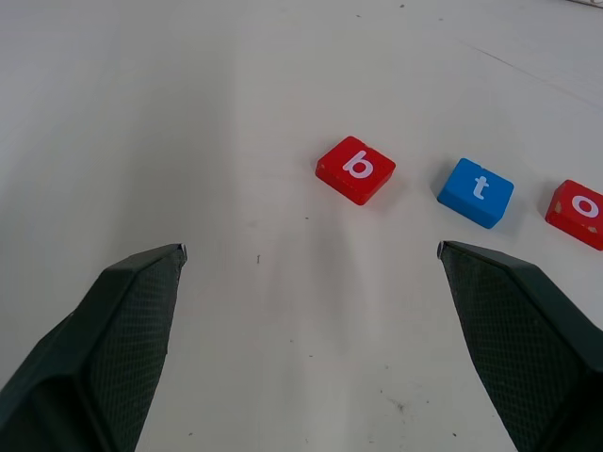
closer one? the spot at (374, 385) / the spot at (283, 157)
the spot at (374, 385)
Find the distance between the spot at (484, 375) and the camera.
0.081 m
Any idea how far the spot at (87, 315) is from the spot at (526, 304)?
0.078 m
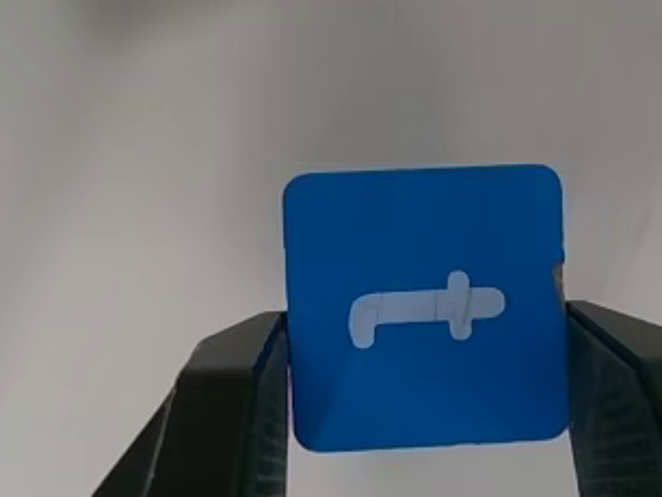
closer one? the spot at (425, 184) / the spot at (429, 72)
the spot at (425, 184)
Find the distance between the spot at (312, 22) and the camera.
0.128 m
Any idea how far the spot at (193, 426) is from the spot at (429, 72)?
0.074 m
